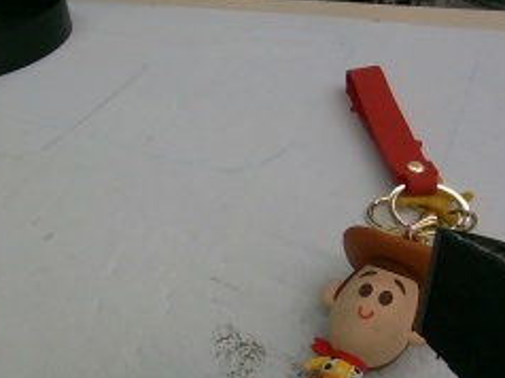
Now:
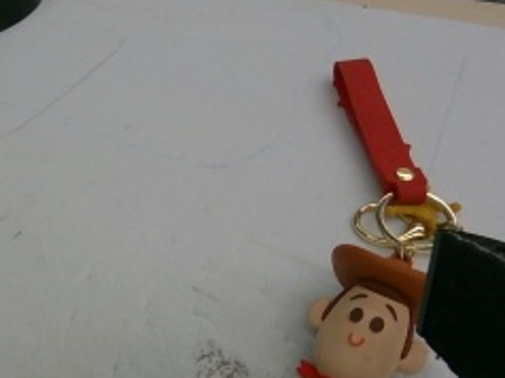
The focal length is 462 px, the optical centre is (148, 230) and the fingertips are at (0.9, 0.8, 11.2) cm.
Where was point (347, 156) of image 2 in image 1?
[360, 155]
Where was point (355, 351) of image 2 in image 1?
[365, 323]
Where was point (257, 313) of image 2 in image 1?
[274, 299]
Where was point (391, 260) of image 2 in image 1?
[400, 238]
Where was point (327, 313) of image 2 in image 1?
[339, 292]
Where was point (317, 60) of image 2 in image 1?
[330, 71]
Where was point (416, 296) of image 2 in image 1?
[425, 273]
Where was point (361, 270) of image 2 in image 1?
[370, 249]
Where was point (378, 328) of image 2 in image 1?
[387, 300]
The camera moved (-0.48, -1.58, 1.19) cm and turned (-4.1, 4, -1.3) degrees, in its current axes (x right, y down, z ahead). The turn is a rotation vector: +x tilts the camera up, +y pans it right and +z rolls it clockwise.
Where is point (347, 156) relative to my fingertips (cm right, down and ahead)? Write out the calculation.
Same point in image 1: (360, 155)
Lens distortion: small
Corrected for the turn = (360, 155) rotated by (4.1, -4, 1.3) degrees = (327, 128)
Disparity in y = 128 - 156 = -28 px
Pixels from centre = 128 - 230 = -102 px
Depth = (focal length · move down - pixels from centre · move ahead) / disparity = (462 · (-1.58) - (-102) · 1.19) / (-28) = (-729.96 - (-121.38)) / (-28) = -608.58 / (-28) = 21.7 cm
Right of the camera = (x - centre x) · depth / focal length = (347 - 148) · 21.7 / 462 = 9.3 cm
Down from the camera = (y - centre y) · depth / focal length = (156 - 230) · 21.7 / 462 = -3.5 cm
From the fingertips = (right, down, depth) - fingertips = (9.3, -3.5, 21.7) - (0.9, 0.8, 11.2) = (8.4, -4.3, 10.5) cm
Between the fingers? no
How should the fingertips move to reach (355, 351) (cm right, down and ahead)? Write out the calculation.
Same point in image 1: (365, 323)
Lens distortion: small
Corrected for the turn = (365, 323) rotated by (4.1, -4, 1.3) degrees = (323, 291)
Disparity in y = 291 - 351 = -60 px
Pixels from centre = 291 - 230 = 61 px
Depth = (focal length · move down - pixels from centre · move ahead) / disparity = (462 · (-1.58) - 61 · 1.19) / (-60) = (-729.96 - 72.59) / (-60) = -802.55 / (-60) = 13.4 cm
Right of the camera = (x - centre x) · depth / focal length = (355 - 148) · 13.4 / 462 = 6.0 cm
Down from the camera = (y - centre y) · depth / focal length = (351 - 230) · 13.4 / 462 = 3.5 cm
From the fingertips = (right, down, depth) - fingertips = (6.0, 3.5, 13.4) - (0.9, 0.8, 11.2) = (5.1, 2.7, 2.2) cm
Between the fingers? no
